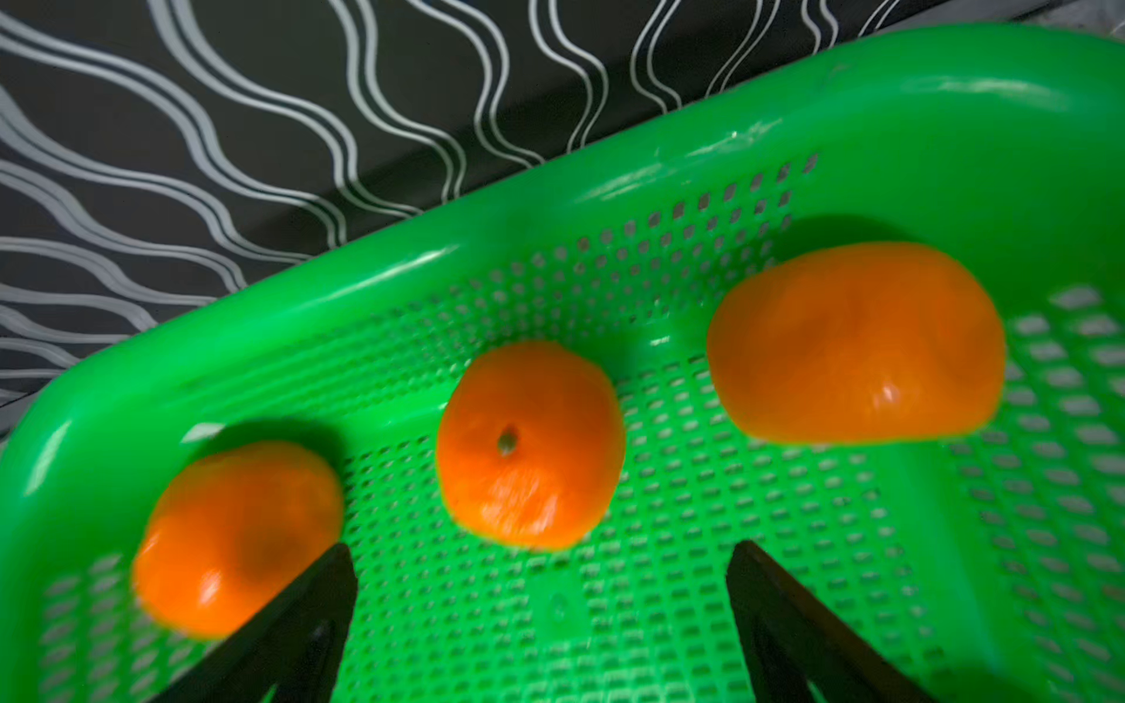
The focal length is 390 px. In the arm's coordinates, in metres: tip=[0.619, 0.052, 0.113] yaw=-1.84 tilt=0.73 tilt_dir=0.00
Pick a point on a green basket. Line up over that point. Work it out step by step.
Green basket: pixel (425, 267)
Where the gripper would land: (576, 531)
Error right in the image ≈ -0.036 m
Error up in the image ≈ 0.073 m
Image right, in the arm's axes = (cos(yaw), sin(yaw)) = (cos(-1.84), sin(-1.84)) = (-0.266, -0.964)
Image up, in the arm's axes = (-sin(yaw), cos(yaw)) = (0.964, -0.266)
Move = error right × image right + error up × image up = -0.036 × (-0.266, -0.964) + 0.073 × (0.964, -0.266) = (0.080, 0.015) m
Target = tip + move = (0.619, 0.052) + (0.080, 0.015) = (0.699, 0.067) m
Distance to move = √(0.080² + 0.015²) = 0.081 m
Lined up before the move (within 0.02 m)? 0.081 ≥ 0.02, so no
